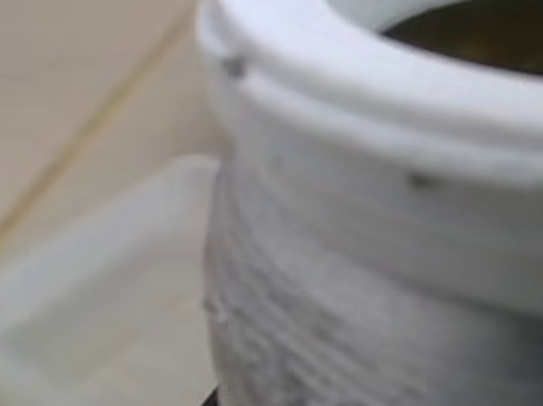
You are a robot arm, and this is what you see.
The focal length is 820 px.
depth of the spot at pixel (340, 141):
0.06 m
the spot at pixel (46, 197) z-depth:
0.33 m
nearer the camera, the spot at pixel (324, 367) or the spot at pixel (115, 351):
the spot at pixel (324, 367)
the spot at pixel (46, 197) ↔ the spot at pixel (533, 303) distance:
0.30 m
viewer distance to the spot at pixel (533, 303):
0.05 m
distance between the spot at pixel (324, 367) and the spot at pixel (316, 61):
0.02 m
